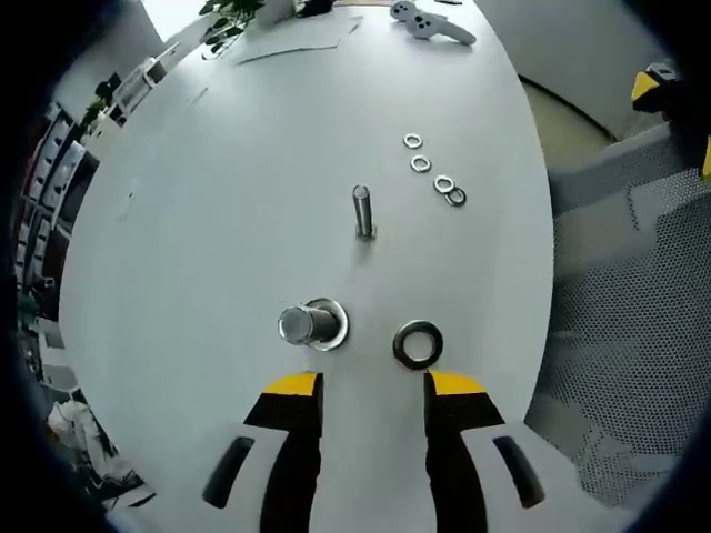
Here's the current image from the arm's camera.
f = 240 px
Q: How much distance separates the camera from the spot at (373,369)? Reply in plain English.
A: 161 mm or so.
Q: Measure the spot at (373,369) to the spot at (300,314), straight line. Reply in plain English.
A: Approximately 84 mm.
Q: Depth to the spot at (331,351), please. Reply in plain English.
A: 165 mm or so.
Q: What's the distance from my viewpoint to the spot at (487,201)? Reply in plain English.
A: 186 mm from the camera.
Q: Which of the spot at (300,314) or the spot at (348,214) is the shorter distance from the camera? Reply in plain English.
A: The nearer one is the spot at (300,314).
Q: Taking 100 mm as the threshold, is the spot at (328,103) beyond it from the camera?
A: yes
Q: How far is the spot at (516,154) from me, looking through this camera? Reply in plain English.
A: 197 mm.
